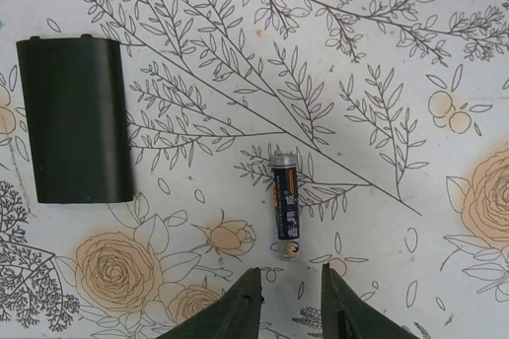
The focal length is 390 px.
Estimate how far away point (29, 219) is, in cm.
16.8
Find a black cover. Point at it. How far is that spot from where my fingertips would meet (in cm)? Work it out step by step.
Where the fingertips would meet: at (290, 277), depth ≈ 14.9 cm
Black cover: at (71, 77), depth ≈ 14.5 cm
Ahead = object depth - fingertip depth = 14.5 - 14.9 = -0.4 cm
Right of the fingertips ≈ -8.3 cm
Down from the fingertips ≈ -7.6 cm
Straight-line distance = √(ahead² + right² + down²) = √((-0.4)² + (-8.3)² + (-7.6)²) = 11.3 cm
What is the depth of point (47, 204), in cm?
16.5
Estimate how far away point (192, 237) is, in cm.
16.6
